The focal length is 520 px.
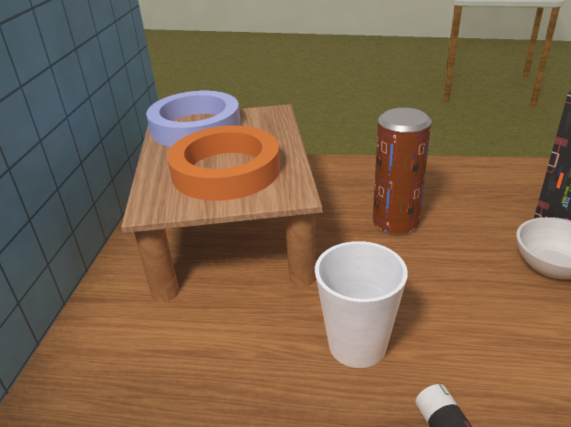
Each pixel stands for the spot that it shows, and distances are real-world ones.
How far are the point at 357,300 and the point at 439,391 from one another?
92mm

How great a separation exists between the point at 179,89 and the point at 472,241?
2.43 metres

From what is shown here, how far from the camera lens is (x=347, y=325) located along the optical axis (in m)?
0.40

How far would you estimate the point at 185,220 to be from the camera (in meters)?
0.45

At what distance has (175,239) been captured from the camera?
1.959ft

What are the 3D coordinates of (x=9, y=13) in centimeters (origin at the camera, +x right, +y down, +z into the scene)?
(-22.5, -16.3, 42.2)

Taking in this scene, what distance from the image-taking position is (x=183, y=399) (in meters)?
0.42

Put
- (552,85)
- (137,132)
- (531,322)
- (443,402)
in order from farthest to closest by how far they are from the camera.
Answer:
1. (552,85)
2. (137,132)
3. (531,322)
4. (443,402)

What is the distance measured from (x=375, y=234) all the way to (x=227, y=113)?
214 mm

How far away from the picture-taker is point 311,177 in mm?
497

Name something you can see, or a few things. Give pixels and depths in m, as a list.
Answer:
- can [400,169]: 0.530 m
- cup [359,319]: 0.391 m

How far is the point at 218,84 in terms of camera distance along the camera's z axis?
280.1 cm

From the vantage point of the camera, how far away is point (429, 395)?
0.38 meters

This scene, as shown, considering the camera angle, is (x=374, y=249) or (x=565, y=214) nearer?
(x=374, y=249)

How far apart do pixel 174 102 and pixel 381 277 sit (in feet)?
1.10

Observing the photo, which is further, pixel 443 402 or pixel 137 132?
pixel 137 132

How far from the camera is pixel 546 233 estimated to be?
21.46 inches

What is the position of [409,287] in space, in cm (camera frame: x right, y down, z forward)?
(12.2, 7.3, 51.3)
